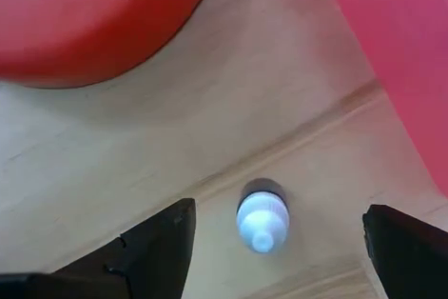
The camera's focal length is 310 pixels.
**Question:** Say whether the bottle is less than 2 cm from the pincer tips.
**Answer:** Yes

